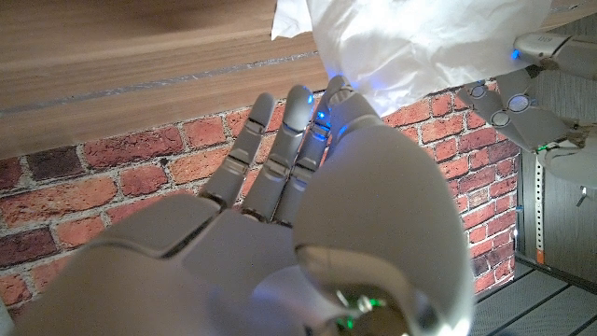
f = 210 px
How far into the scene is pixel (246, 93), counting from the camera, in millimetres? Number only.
384

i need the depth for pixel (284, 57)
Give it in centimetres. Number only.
25.6

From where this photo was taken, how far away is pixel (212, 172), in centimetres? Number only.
50.2

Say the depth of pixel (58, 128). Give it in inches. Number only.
11.8

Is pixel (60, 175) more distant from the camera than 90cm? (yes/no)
no

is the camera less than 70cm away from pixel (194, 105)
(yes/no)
yes

